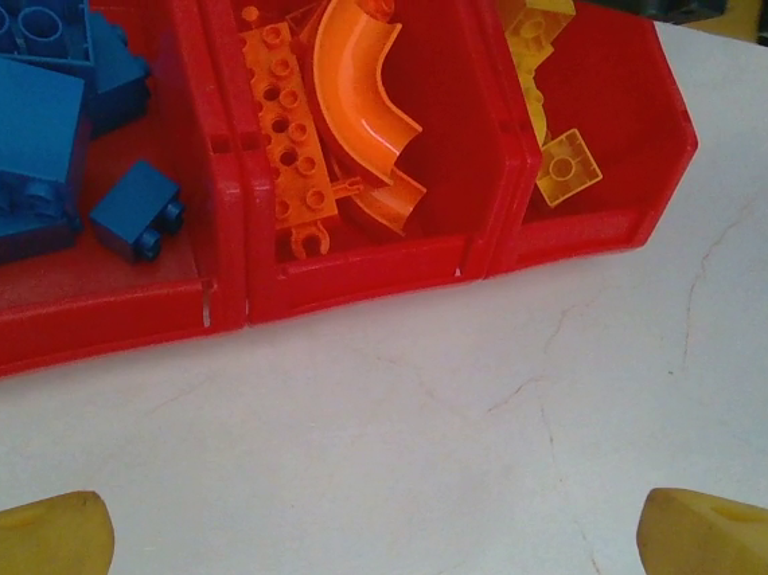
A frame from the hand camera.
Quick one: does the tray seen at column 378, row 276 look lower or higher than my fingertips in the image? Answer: higher
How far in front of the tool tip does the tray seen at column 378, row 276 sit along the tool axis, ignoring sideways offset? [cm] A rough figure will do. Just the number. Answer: 15
